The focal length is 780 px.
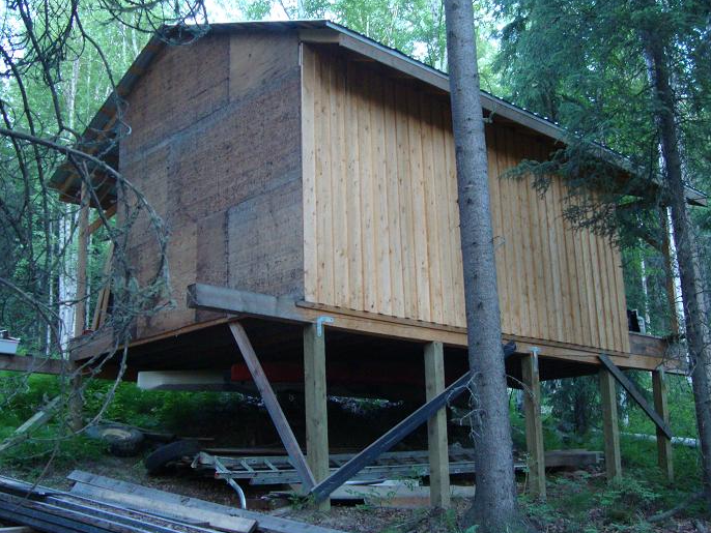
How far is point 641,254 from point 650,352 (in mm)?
6094

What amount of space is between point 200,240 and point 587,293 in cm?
695

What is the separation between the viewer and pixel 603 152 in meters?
11.6

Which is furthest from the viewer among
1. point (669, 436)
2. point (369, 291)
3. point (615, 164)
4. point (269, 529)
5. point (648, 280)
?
point (648, 280)

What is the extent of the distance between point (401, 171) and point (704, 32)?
5.94 m

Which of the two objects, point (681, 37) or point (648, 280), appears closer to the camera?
point (681, 37)

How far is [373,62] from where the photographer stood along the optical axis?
10.6 metres

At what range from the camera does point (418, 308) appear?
10512mm

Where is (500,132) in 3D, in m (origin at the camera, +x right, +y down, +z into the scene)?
(2.37, -2.19, 12.84)

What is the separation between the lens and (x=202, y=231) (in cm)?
1072

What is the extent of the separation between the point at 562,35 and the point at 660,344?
6.73m

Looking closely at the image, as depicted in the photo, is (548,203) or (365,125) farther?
(548,203)

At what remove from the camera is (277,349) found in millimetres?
12004

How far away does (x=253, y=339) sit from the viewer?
36.3ft

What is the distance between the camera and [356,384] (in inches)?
566

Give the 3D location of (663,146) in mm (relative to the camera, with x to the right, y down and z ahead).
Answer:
(4384, -1709, 11204)

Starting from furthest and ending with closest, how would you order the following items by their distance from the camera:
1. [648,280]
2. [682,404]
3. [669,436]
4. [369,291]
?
[648,280], [682,404], [669,436], [369,291]

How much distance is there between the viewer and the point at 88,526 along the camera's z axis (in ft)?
22.5

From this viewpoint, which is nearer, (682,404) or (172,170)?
(172,170)

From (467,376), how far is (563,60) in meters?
5.44

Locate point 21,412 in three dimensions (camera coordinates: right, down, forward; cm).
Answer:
(-613, 268, 1412)

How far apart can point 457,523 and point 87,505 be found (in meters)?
3.69

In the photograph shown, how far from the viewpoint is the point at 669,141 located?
437 inches
